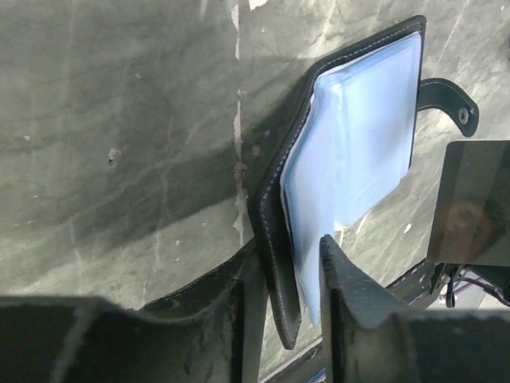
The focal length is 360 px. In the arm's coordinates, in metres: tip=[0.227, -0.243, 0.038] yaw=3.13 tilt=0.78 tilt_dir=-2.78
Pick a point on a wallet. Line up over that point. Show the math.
Wallet: at (365, 91)
Going straight down, the gripper lands at: (294, 238)
Offset right in the picture ≈ 0.062 m
Offset up in the picture ≈ 0.043 m
Picture right, in the arm's axes = (cos(yaw), sin(yaw)) = (cos(3.13), sin(3.13)) = (-1.000, 0.012)
Picture up, in the arm's axes = (-sin(yaw), cos(yaw)) = (-0.012, -1.000)
Move = offset right * picture right + offset up * picture up = 0.062 * (-1.000, 0.012) + 0.043 * (-0.012, -1.000) = (-0.063, -0.042) m
New position = tip + move = (0.227, -0.243) + (-0.063, -0.042) = (0.164, -0.285) m
Length of the move = sqrt((-0.063)^2 + (-0.042)^2) = 0.076 m
Lined up already (within 0.02 m)? 0.076 >= 0.02, so no
